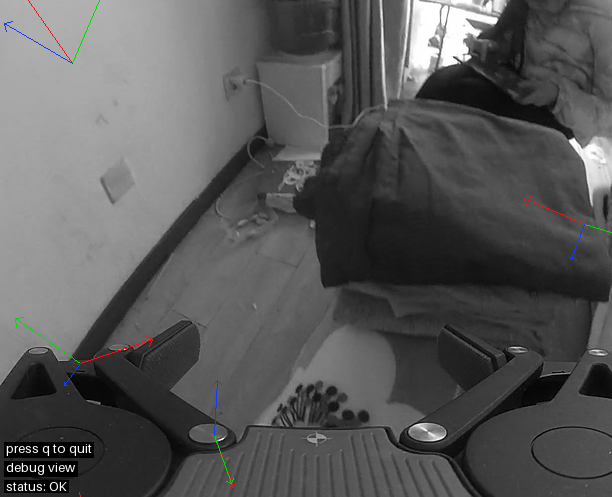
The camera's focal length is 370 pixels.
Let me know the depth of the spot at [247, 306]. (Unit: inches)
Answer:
36.2 inches.
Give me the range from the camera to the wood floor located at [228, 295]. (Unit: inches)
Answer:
37.1 inches.
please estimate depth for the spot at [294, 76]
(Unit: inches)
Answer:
42.9 inches.
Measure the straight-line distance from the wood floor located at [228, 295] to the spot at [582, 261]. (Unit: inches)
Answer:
33.0 inches.
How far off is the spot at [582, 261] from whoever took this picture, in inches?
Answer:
8.6 inches.
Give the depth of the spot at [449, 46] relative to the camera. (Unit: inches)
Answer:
66.2 inches.
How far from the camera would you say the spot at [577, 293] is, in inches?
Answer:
8.6 inches.
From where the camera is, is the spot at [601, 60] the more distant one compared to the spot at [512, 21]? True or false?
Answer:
False.
